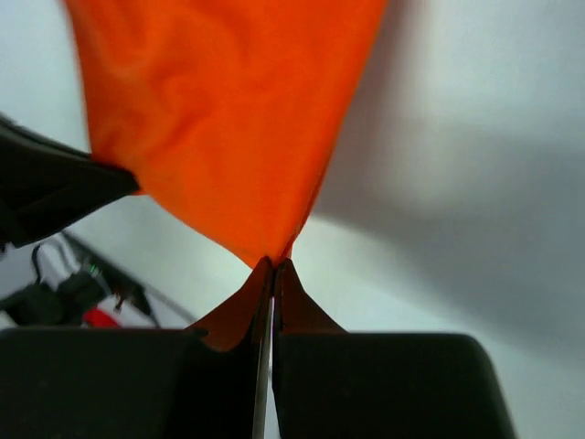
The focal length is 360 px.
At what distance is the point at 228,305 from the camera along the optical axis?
0.301ft

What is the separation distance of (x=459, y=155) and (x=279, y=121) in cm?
8.8

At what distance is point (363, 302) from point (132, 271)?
0.372 meters

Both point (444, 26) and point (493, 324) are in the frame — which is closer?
point (444, 26)

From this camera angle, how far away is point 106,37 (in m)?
0.223

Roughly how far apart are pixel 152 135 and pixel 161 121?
0.046ft

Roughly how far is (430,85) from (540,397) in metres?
0.173

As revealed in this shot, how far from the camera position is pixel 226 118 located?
205 mm

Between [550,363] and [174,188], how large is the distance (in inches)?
9.38

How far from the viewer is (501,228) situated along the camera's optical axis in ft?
0.504

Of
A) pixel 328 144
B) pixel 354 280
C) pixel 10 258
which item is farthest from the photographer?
pixel 10 258

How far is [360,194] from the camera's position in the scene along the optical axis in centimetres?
18.9

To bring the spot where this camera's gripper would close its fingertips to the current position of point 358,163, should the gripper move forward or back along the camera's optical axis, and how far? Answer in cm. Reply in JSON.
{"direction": "forward", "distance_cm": 3.0}

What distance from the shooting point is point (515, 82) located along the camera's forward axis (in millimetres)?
123

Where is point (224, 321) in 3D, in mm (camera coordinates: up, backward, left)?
(-22, -80, 15)

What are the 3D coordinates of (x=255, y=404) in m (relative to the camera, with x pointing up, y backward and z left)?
(-0.032, -0.064, 0.007)

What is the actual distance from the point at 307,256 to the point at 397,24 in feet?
0.489

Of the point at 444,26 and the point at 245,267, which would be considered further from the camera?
the point at 245,267

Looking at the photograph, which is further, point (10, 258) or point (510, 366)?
point (10, 258)

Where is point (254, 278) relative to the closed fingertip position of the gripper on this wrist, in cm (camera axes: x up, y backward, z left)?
(0.0, 3.5, 0.6)

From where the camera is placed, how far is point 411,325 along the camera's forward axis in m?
0.219

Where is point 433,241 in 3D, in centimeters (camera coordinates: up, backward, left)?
(-0.8, -17.8, -7.0)

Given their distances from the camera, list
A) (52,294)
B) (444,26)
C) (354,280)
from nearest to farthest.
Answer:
1. (444,26)
2. (354,280)
3. (52,294)

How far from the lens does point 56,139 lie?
0.409m

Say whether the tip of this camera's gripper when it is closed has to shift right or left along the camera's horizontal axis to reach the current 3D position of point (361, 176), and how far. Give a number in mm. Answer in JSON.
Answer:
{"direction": "right", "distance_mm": 41}

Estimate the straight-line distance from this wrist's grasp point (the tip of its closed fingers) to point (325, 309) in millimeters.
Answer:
127

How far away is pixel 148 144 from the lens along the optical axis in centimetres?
24.0
